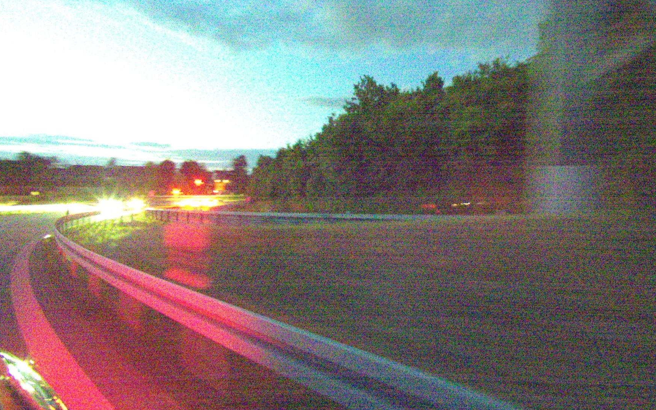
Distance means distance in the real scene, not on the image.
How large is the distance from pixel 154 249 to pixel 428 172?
23.2 meters

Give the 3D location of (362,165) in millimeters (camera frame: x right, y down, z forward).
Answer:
(3174, -3485, 34051)

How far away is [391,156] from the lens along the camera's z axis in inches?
1194

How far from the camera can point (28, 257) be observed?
10.1m

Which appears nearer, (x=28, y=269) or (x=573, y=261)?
(x=573, y=261)

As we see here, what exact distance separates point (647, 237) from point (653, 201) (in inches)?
35.5

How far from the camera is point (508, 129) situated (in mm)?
29733

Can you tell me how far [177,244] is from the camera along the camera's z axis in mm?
9686

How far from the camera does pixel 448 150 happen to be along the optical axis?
28.9m

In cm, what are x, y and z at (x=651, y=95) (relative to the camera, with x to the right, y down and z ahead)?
(429, -141, 487)

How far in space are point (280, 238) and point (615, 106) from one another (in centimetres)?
3248

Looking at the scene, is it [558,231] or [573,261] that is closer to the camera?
[573,261]

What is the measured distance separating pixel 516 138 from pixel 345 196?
15.2 meters

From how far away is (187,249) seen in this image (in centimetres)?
905

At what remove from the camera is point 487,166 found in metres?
26.1

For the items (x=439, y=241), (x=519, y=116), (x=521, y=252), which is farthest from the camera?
(x=519, y=116)

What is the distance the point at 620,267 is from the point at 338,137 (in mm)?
32204

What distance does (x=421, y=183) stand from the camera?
95.7 feet

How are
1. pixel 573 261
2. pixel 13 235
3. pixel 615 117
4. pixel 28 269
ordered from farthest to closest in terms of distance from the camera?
pixel 615 117 → pixel 13 235 → pixel 28 269 → pixel 573 261

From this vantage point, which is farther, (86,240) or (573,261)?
(86,240)

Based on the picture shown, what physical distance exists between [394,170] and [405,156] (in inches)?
59.4

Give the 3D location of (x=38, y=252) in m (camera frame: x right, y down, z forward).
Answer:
(-8.43, 1.35, 11.18)

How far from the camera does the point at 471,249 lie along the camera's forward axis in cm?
479
